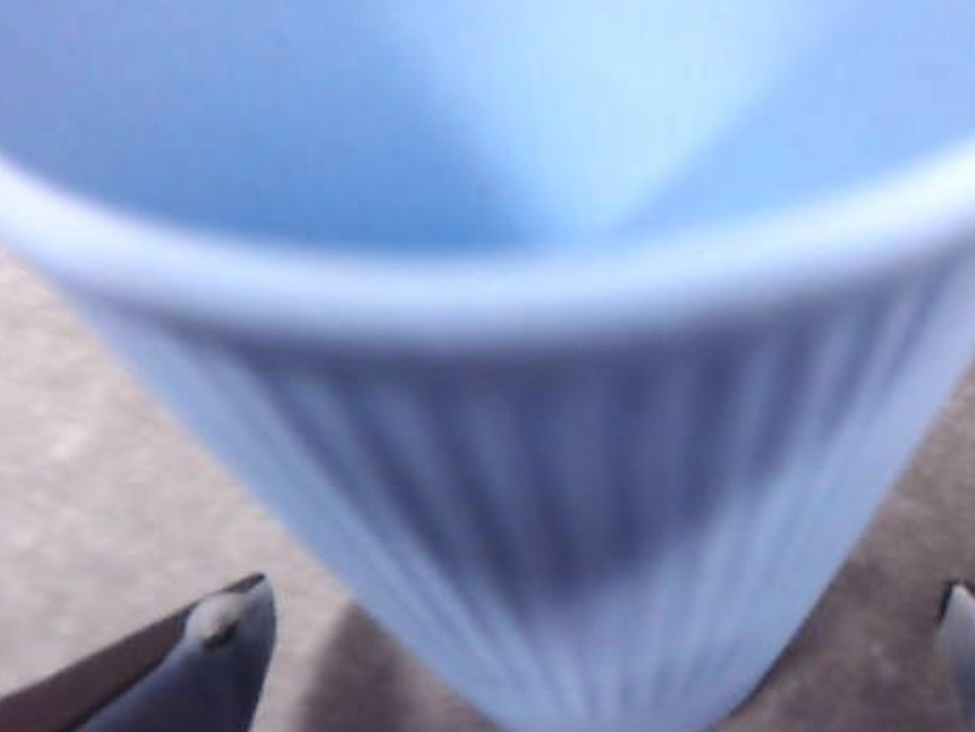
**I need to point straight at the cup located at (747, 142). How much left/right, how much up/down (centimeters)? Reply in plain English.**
Just 1.5 cm right and 6.3 cm up.

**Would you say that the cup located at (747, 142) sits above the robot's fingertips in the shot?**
Yes.

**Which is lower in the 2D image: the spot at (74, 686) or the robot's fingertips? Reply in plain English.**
The spot at (74, 686) is lower in the 2D image.

